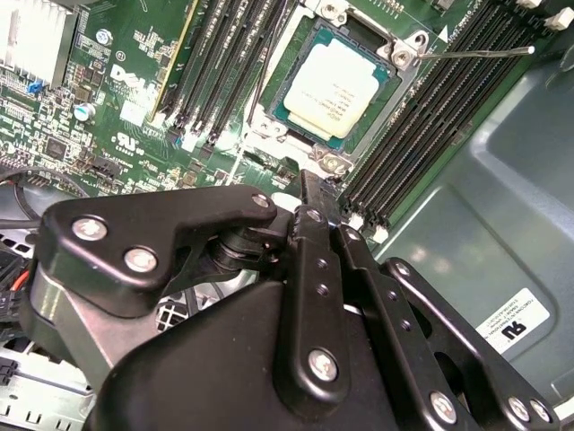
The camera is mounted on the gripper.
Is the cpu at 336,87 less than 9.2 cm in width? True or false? True
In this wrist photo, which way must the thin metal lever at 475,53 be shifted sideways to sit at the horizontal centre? left
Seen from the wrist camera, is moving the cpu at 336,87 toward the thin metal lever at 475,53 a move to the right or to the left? right
